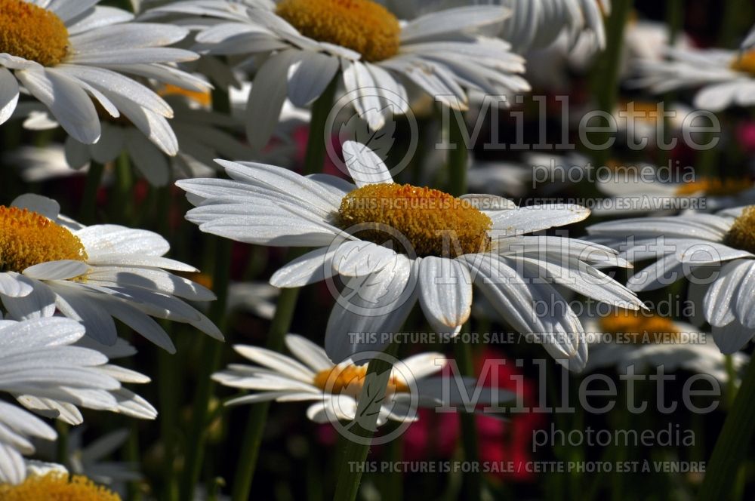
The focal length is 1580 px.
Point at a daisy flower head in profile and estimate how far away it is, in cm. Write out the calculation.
Position in the image: (411, 251)
Opposite edges: (177, 183), (637, 300)
Apparent size = √((637 - 177)² + (300 - 183)²) = 475 px
Physical size ≈ 8.1 cm
Distance = focal length × physical size / apparent size = 1580 × 8.1 / 475 = 26.9 cm
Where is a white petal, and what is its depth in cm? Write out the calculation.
Position in the image: (445, 291)
Opposite edges: (436, 257), (454, 328)
Apparent size = √((454 - 436)² + (328 - 257)²) = 73 px
Physical size ≈ 1.2 cm
Distance = focal length × physical size / apparent size = 1580 × 1.2 / 73 = 26.0 cm
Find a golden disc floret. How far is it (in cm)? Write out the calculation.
Position in the image: (416, 219)
Opposite edges: (340, 204), (488, 236)
Apparent size = √((488 - 340)² + (236 - 204)²) = 151 px
Physical size ≈ 2.6 cm
Distance = focal length × physical size / apparent size = 1580 × 2.6 / 151 = 27.2 cm
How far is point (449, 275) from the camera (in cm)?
26.1
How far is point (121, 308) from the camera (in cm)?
27.3
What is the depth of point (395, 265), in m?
0.263
